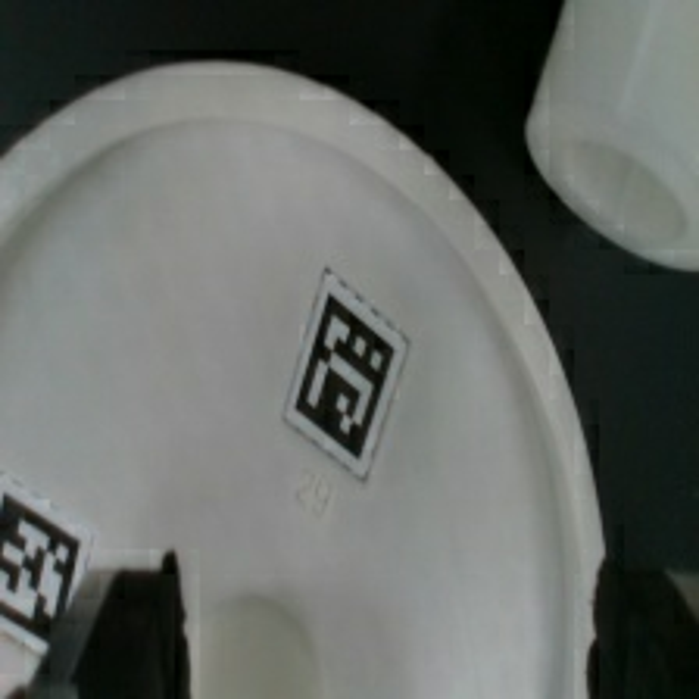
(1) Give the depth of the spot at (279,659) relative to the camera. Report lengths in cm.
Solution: 13.9 centimetres
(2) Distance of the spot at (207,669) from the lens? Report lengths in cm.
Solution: 13.7 centimetres
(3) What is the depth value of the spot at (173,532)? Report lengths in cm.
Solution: 13.3 centimetres
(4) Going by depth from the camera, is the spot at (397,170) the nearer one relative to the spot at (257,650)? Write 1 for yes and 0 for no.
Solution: 1
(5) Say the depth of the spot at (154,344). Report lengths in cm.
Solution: 12.5 centimetres
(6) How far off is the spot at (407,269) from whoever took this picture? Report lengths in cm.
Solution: 12.7 centimetres
